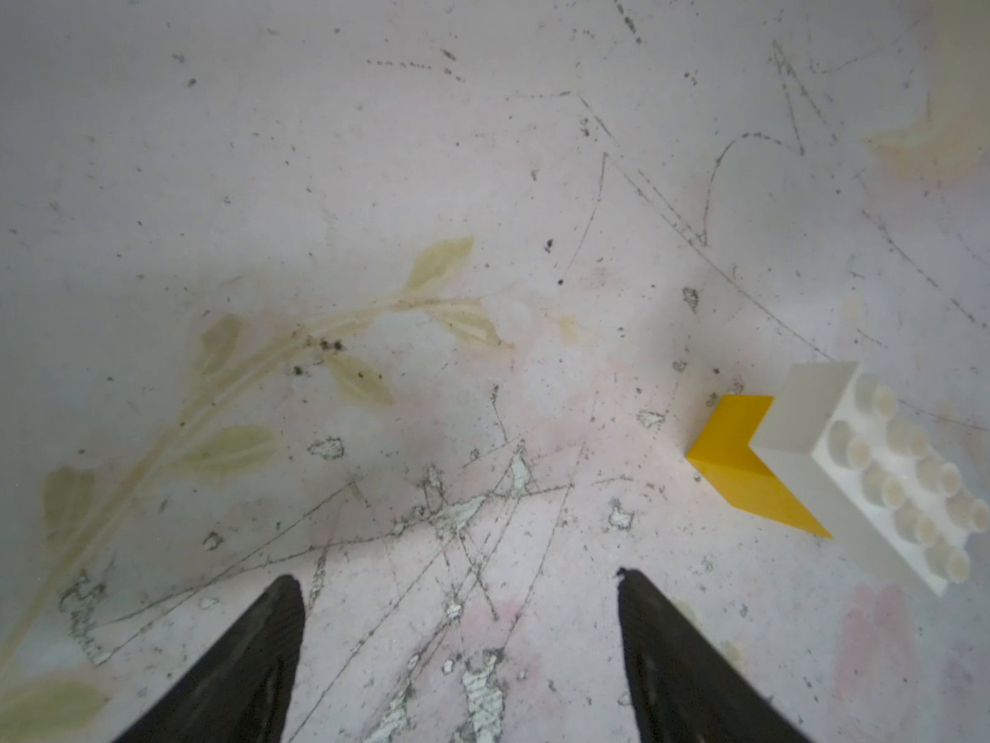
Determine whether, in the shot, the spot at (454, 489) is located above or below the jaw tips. Above
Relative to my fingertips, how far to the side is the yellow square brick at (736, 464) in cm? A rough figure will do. Right: 10 centimeters
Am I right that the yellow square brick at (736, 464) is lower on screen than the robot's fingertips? No
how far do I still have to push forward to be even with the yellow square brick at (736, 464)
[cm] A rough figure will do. 5 centimeters
